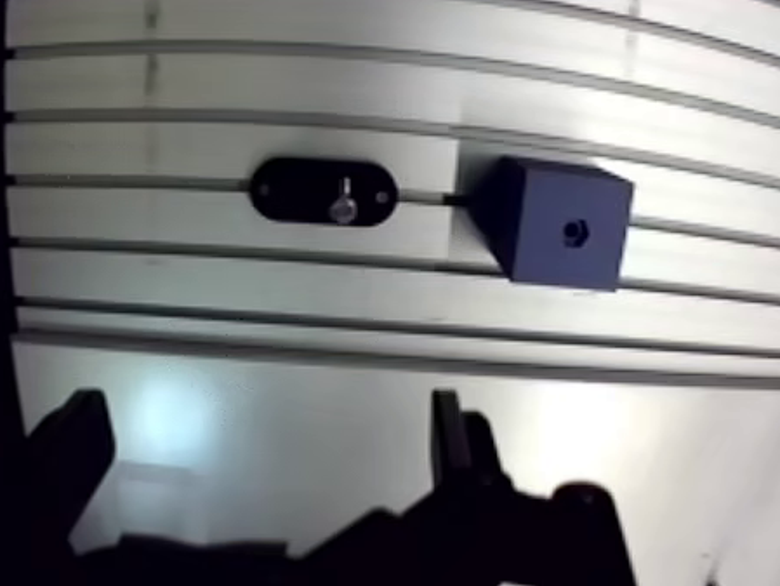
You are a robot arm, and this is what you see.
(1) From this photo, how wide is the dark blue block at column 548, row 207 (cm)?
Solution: 8 cm
